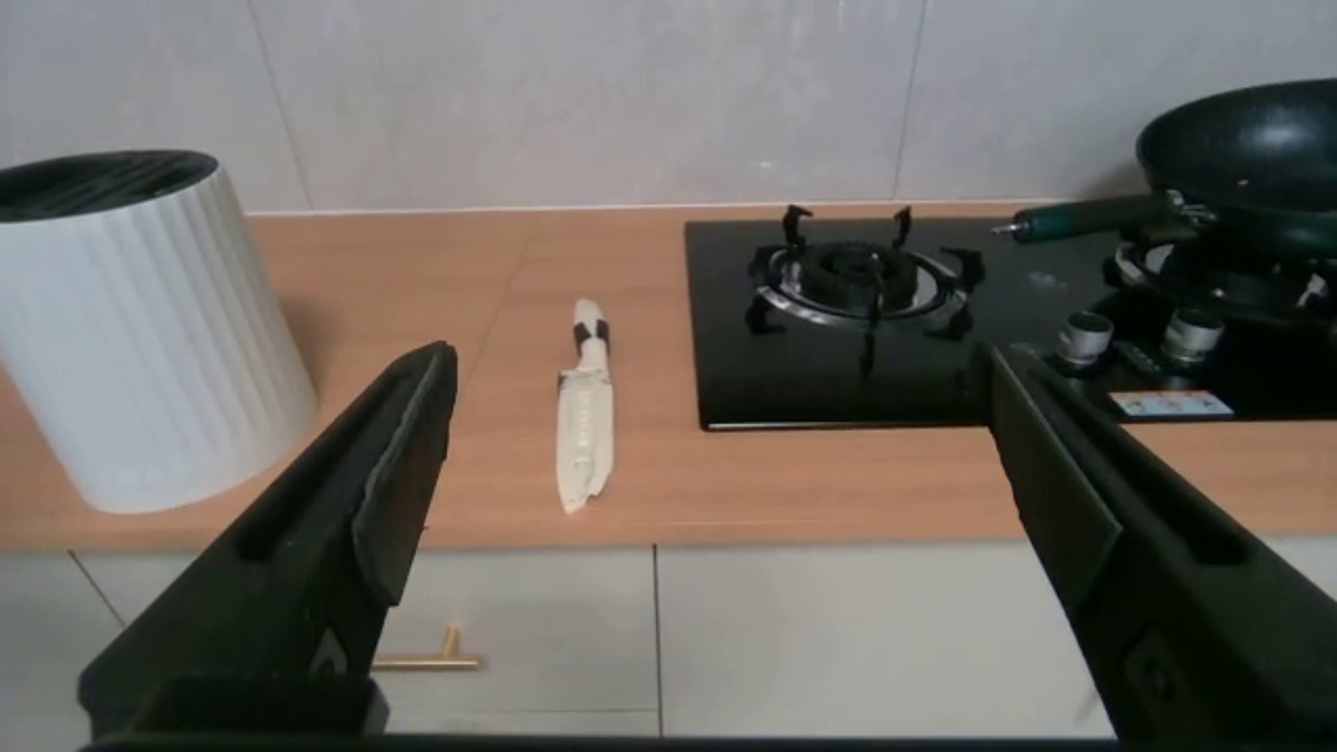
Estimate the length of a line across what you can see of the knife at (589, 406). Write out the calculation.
True size ~ 4.2 cm
Edges: (558, 406), (613, 406)
Size in pixels = 613 - 558 = 55 px
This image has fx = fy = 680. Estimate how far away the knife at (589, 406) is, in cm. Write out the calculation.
Depth = focal length * true size / size in pixels = 680 * 4.2 / 55 = 51.9 cm
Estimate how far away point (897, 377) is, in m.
0.58
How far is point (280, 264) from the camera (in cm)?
76.1
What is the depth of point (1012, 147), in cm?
92.0
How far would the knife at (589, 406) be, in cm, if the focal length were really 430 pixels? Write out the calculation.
Depth = focal length * true size / size in pixels = 430 * 4.2 / 55 = 32.8 cm
